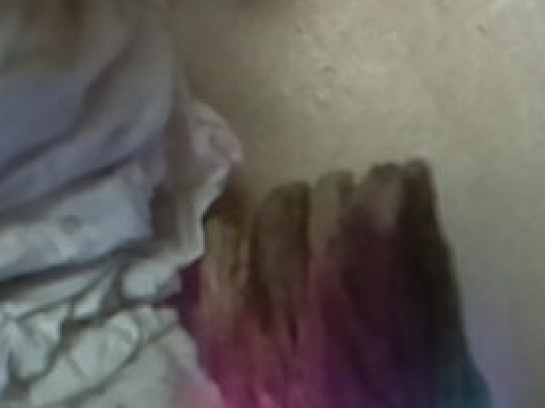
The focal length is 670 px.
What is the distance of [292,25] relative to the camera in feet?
0.165

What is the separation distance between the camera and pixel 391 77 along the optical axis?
0.164 feet

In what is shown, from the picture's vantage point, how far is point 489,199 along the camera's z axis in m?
0.049

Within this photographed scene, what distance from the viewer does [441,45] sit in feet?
0.164

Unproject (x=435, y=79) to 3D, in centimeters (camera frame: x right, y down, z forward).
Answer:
(1.2, -0.9, 5.0)

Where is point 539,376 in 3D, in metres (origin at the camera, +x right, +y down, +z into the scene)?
(0.021, 0.013, 0.049)

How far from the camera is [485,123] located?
0.163 feet

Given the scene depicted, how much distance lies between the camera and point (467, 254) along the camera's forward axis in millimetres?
49

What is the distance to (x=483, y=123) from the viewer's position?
0.163 ft

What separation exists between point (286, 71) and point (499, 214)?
0.019 meters

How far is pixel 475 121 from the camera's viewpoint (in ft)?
0.163

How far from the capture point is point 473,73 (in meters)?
0.050

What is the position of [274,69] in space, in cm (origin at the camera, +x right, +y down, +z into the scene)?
(0.0, -1.0, 5.0)
